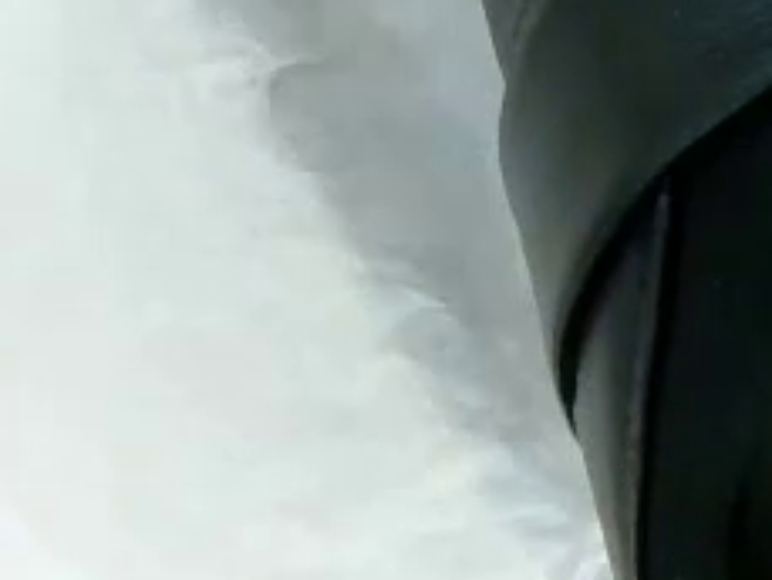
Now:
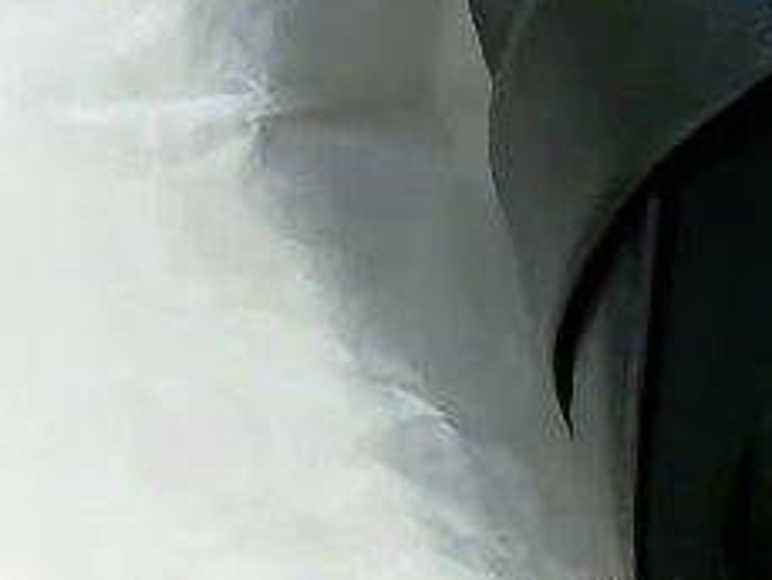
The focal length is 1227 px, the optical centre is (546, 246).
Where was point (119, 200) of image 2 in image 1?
[149, 159]
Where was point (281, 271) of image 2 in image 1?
[294, 199]
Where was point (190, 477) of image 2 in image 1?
[233, 393]
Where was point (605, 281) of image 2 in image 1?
on the gripper
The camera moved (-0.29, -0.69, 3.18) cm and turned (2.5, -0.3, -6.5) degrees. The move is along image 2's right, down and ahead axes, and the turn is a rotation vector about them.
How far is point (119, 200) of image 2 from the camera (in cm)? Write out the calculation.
Match in image 1: (149, 159)
Lens distortion: too large to triangulate
Depth by eye ≈ 17.1 cm
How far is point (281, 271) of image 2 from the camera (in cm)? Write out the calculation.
Match in image 1: (294, 199)
Lens distortion: small
Without the rotation = (294, 199) rotated by (-2.5, 0.3, 6.5) degrees = (305, 225)
Parallax in y = 225 - 271 = -46 px
Pixels from centre = 225 - 246 = -21 px
Depth = (focal length · move down - pixels from centre · move ahead) / parallax = (1227 · (-0.69) - (-21) · 3.18) / (-46) = (-846.63 - (-66.78)) / (-46) = -779.85 / (-46) = 17.0 cm
